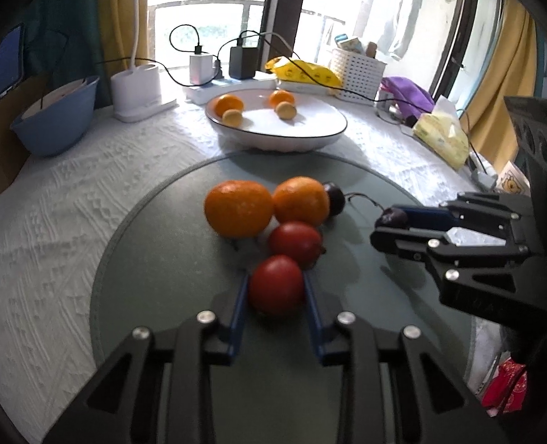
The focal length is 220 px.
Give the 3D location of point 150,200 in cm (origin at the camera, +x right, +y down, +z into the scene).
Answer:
(-10.3, -1.8, 16.2)

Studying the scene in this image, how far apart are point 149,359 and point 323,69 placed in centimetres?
48.5

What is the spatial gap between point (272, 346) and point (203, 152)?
0.196 m

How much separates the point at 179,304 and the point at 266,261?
0.058 meters

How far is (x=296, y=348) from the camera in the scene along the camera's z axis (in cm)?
10.7

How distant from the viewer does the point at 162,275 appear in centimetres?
12.4

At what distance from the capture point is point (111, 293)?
107 millimetres

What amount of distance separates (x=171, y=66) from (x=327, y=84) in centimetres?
167.5

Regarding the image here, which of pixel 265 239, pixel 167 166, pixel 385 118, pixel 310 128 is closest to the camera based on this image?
pixel 265 239

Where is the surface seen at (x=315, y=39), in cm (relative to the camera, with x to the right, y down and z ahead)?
(41.1, -177.8, 154.8)

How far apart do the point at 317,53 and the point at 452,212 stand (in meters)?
2.289

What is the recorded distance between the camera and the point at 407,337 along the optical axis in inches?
2.41

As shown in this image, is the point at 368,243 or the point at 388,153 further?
the point at 388,153

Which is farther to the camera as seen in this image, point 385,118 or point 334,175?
point 385,118

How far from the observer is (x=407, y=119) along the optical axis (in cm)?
36.0

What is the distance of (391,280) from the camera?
141mm

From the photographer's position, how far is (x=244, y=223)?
0.416 ft

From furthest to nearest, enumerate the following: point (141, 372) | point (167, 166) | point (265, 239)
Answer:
1. point (167, 166)
2. point (265, 239)
3. point (141, 372)

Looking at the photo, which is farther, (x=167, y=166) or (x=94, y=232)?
(x=167, y=166)

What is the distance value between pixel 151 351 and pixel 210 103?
26.8 cm

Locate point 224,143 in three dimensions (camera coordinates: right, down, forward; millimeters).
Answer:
(-56, -90, 234)

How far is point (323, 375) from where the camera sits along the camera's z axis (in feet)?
0.318

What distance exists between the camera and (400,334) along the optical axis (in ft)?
0.215
